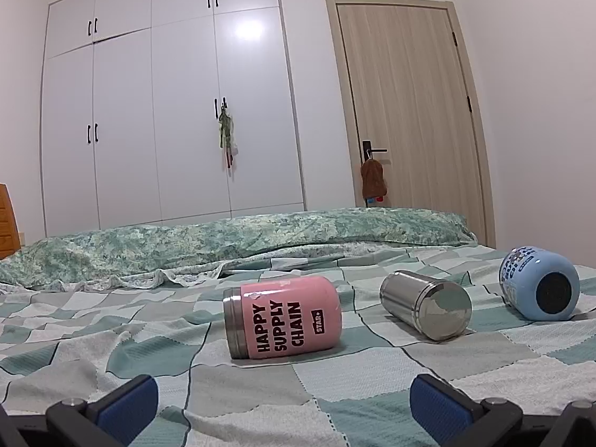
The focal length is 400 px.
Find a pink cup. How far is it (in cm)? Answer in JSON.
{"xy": [285, 317], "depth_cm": 38.6}
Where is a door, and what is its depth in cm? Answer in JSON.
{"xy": [409, 123], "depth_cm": 225.4}
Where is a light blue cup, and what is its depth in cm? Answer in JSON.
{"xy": [540, 285], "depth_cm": 36.3}
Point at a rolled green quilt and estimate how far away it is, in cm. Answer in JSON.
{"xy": [234, 245], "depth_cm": 115.7}
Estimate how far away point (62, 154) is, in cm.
224.4
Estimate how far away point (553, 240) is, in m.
1.783
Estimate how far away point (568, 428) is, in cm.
7.0
